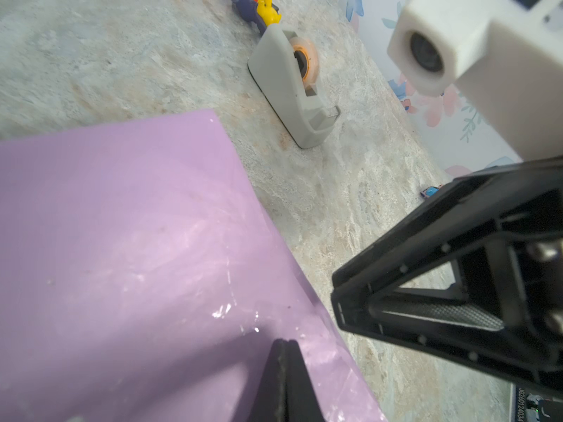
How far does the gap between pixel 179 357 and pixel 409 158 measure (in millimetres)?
466

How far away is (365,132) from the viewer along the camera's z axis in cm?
38.0

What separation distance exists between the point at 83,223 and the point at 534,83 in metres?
0.15

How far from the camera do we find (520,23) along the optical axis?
7.5cm

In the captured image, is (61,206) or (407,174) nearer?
(61,206)

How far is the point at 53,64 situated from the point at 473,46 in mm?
250

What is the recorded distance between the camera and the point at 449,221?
82mm

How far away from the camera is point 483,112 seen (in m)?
0.10

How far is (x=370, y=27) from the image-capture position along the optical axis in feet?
1.81

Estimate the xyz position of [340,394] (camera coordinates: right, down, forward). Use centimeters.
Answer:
(2.6, 7.6, 10.2)

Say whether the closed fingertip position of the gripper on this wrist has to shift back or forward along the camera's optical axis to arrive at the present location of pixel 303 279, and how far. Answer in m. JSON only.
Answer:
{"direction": "forward", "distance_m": 0.021}

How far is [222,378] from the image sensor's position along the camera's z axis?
8.1 cm

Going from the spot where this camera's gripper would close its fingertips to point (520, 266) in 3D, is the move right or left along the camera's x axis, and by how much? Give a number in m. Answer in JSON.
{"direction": "right", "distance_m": 0.077}

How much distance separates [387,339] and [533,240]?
57mm

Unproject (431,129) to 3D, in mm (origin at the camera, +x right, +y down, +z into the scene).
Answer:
(347, -175, 541)

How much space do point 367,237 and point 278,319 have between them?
0.21 meters

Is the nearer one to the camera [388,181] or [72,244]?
[72,244]

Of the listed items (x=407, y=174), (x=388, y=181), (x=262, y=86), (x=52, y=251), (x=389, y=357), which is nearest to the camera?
(x=52, y=251)

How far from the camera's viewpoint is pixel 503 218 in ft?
0.23

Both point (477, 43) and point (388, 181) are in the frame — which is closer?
point (477, 43)

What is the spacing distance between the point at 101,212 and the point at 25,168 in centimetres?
2.5

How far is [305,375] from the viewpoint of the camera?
0.234 ft

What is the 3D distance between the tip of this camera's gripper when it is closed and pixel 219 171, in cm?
7.4

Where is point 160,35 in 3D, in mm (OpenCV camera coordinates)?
(-116, -158, 235)

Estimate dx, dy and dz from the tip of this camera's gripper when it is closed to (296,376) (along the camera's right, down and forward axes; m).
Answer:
(0.003, -0.006, -0.022)

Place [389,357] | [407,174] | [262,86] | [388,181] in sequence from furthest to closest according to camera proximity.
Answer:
[407,174], [388,181], [262,86], [389,357]

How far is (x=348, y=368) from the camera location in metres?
0.11
